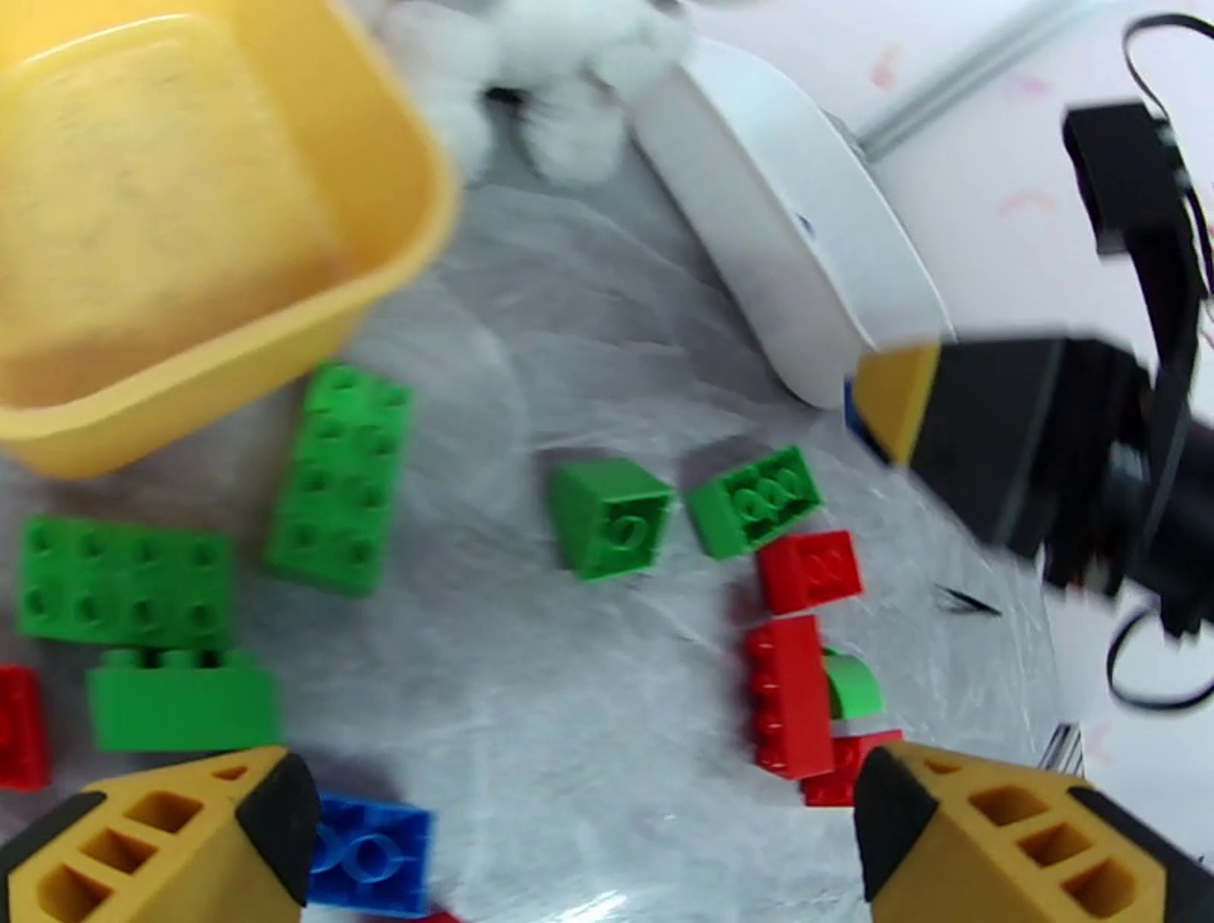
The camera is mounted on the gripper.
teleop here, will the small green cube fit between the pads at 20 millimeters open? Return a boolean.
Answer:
false
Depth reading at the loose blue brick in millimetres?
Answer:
136 millimeters
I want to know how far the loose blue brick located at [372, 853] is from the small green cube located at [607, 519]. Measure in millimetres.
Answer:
130 millimeters
